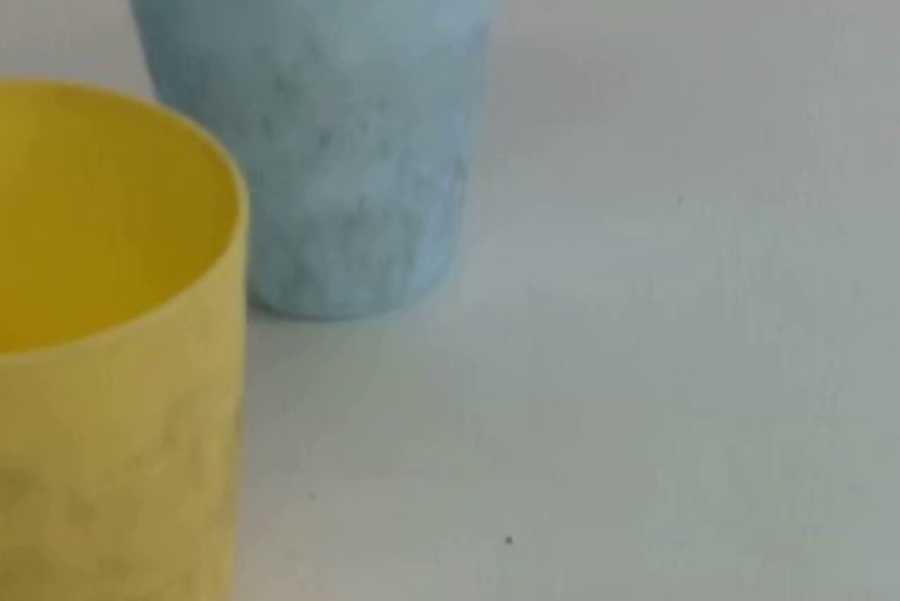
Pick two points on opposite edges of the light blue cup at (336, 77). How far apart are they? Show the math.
Real size ≈ 6.6 cm
Opposite edges: (153, 77), (483, 77)
Apparent size = 483 − 153 = 330 px
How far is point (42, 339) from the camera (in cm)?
30.5
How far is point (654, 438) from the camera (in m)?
0.365
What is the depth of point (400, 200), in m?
0.363
